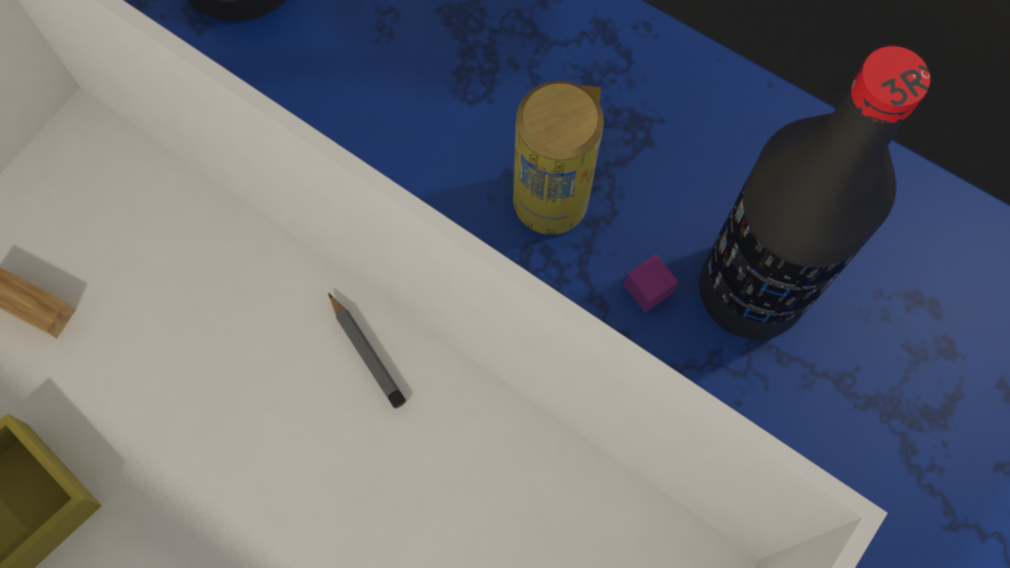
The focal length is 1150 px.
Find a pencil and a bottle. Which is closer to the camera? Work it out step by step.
Pencil: pixel (368, 355), depth ≈ 76.9 cm
Bottle: pixel (811, 202), depth ≈ 59.4 cm
Compare the depths: 59.4 < 76.9
Closer: bottle
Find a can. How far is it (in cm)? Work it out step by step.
Position in the image: (555, 156)
Edge pixels: (515, 152), (595, 163)
Apparent size = √((595 - 515)² + (163 - 152)²) = 81 px
Actual size ≈ 5.0 cm
Distance = focal length × actual size / apparent size = 1150 × 5.0 / 81 = 71.0 cm
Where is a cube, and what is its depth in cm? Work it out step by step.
Position in the image: (651, 283)
Edge pixels: (632, 296), (668, 270)
Apparent size = √((668 - 632)² + (296 - 270)²) = 44 px
Actual size ≈ 3.0 cm
Distance = focal length × actual size / apparent size = 1150 × 3.0 / 44 = 78.4 cm
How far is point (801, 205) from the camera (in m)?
0.599
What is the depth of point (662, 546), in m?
0.740
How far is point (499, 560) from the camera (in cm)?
73.6
